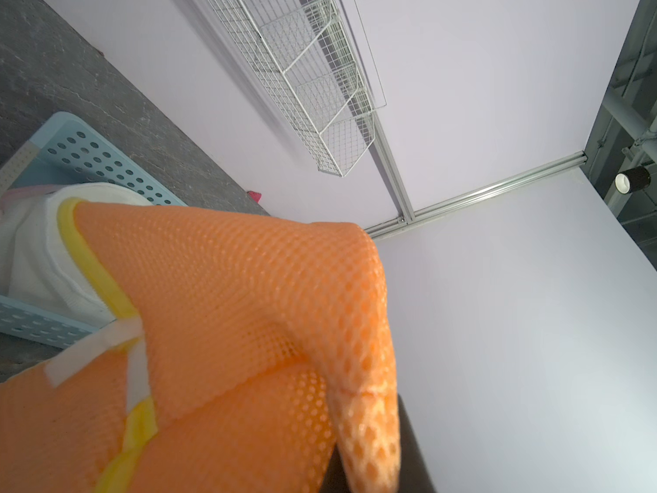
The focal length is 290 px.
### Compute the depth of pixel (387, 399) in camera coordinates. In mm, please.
Approx. 69 millimetres.

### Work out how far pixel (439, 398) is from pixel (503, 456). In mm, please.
Approx. 171 millimetres.

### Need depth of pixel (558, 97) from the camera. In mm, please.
Approx. 639 millimetres.

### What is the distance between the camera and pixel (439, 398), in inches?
Approx. 28.6 inches.

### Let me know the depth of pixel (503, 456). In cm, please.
Approx. 62.2 centimetres.

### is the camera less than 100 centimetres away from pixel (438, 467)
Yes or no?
Yes.

